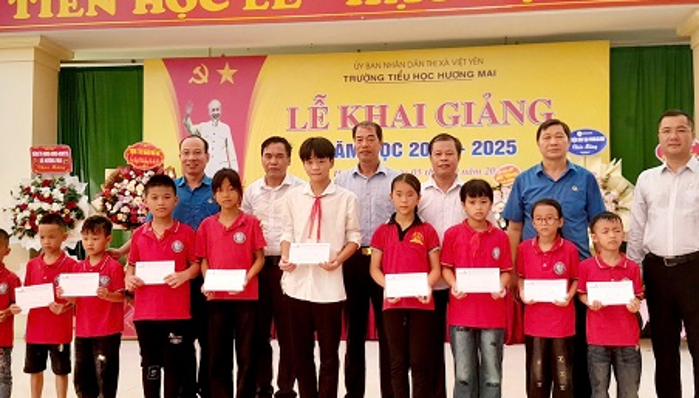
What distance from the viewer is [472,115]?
7.14m

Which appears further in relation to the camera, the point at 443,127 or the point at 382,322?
the point at 443,127

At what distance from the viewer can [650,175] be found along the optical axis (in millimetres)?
3511

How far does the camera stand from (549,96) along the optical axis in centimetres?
707

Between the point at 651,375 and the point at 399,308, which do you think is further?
the point at 651,375

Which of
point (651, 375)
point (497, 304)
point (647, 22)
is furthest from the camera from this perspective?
point (647, 22)

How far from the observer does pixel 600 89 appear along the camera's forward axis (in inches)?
277

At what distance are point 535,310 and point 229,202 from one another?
146cm

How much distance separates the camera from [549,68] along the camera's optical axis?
708cm

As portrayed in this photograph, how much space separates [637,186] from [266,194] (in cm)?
178

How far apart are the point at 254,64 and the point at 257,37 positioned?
18.3 inches

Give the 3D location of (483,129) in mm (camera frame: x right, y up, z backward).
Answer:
(1221, 636, -7119)

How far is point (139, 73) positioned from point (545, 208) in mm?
5471

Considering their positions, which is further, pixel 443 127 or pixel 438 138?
pixel 443 127

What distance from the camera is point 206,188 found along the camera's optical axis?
3923mm

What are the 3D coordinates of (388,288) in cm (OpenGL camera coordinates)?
(17, -39, -334)

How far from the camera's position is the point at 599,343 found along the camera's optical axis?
3.39 metres

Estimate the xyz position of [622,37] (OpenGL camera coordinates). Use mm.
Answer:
(2519, 1485, -7253)

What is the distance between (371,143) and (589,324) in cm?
131

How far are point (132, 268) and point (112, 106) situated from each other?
4.66 m

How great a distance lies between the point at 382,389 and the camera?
387cm

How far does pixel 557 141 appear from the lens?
3562mm

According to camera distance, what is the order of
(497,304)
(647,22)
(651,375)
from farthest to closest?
(647,22)
(651,375)
(497,304)
